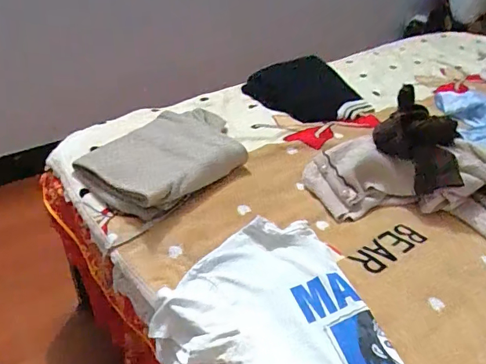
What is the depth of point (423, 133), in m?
0.821
